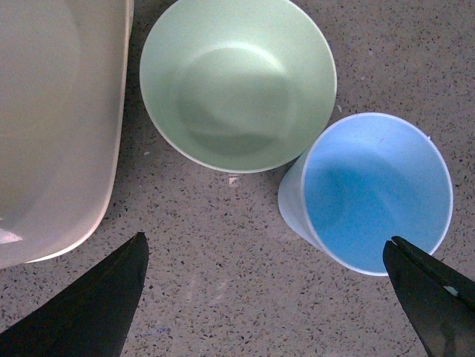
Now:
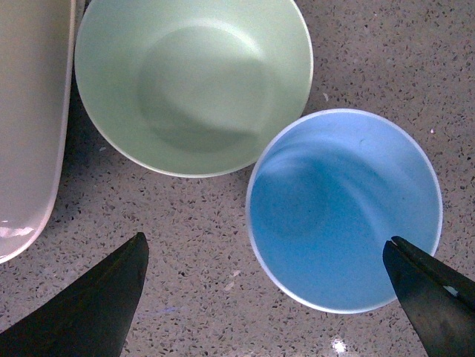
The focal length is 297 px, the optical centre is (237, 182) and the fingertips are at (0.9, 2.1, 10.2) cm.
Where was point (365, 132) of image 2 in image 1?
[385, 131]
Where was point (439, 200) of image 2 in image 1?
[450, 191]
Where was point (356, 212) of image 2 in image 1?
[373, 204]
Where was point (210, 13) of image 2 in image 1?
[242, 36]
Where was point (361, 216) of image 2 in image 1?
[378, 207]
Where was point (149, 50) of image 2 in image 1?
[189, 66]
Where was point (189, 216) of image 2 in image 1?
[225, 213]
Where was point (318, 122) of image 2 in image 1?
[347, 125]
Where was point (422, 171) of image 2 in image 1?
[435, 164]
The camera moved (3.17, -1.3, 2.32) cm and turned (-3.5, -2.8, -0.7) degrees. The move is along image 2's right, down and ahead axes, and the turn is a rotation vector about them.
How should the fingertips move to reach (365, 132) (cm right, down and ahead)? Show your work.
Same point in image 1: (385, 131)
Lens distortion: small
With the camera's turn undone = (385, 131) rotated by (3.5, 2.8, 0.7) degrees = (406, 112)
Parallax in x = 406 − 365 = 41 px
Pixels from centre = 406 − 237 = 169 px
Depth = (focal length × move right − pixels from centre × move ahead) / parallax = (297 × 3.17 − 169 × 2.32) / 41 = (941.49 − 392.08) / 41 = 549.41 / 41 = 13.4 cm
Right of the camera = (x − centre x) × depth / focal length = (365 − 237) × 13.4 / 297 = 5.8 cm
Down from the camera = (y − centre y) × depth / focal length = (132 − 182) × 13.4 / 297 = -2.3 cm
From the fingertips = (right, down, depth) − fingertips = (5.8, -2.3, 13.4) − (0.9, 2.1, 10.2) = (4.9, -4.4, 3.2) cm
Would the fingertips close on that exact spot? no
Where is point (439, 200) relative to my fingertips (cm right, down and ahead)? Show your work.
Same point in image 1: (450, 191)
Lens distortion: small
With the camera's turn undone = (450, 191) rotated by (3.5, 2.8, 0.7) degrees = (473, 176)
Parallax in x = 473 − 439 = 34 px
Pixels from centre = 473 − 237 = 236 px
Depth = (focal length × move right − pixels from centre × move ahead) / parallax = (297 × 3.17 − 236 × 2.32) / 34 = (941.49 − 547.52) / 34 = 393.97 / 34 = 11.6 cm
Right of the camera = (x − centre x) × depth / focal length = (439 − 237) × 11.6 / 297 = 7.9 cm
Down from the camera = (y − centre y) × depth / focal length = (200 − 182) × 11.6 / 297 = 0.7 cm
From the fingertips = (right, down, depth) − fingertips = (7.9, 0.7, 11.6) − (0.9, 2.1, 10.2) = (7.0, -1.4, 1.4) cm
Would the fingertips close on that exact spot? no
